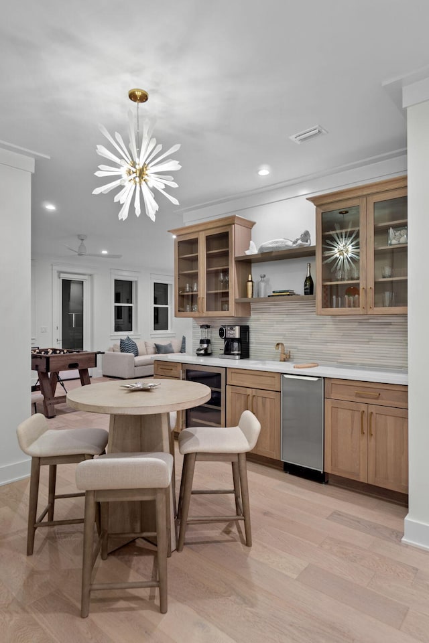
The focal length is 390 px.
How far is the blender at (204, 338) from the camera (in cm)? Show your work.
Edges: (203, 324), (203, 356)
Real span ≈ 37.4 cm
Apparent span = 356 − 324 = 32 px
Depth = focal length × real span ÷ apparent span = 390 × 37.4 ÷ 32 = 455.8 cm
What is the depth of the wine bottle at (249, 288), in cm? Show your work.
Edges: (249, 274), (249, 298)
Real span ≈ 26.0 cm
Apparent span = 298 − 274 = 24 px
Depth = focal length × real span ÷ apparent span = 390 × 26.0 ÷ 24 = 422.5 cm
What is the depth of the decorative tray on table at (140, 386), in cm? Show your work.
Edges: (122, 387), (158, 385)
Real span ≈ 23.3 cm
Apparent span = √((158 − 122)² + (387 − 385)²) = 36 px
Depth = focal length × real span ÷ apparent span = 390 × 23.3 ÷ 36 = 252.4 cm
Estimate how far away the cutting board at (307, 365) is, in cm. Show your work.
Edges: (293, 366), (318, 364)
Real span ≈ 22.2 cm
Apparent span = √((318 − 293)² + (366 − 364)²) = 25 px
Depth = focal length × real span ÷ apparent span = 390 × 22.2 ÷ 25 = 346.3 cm
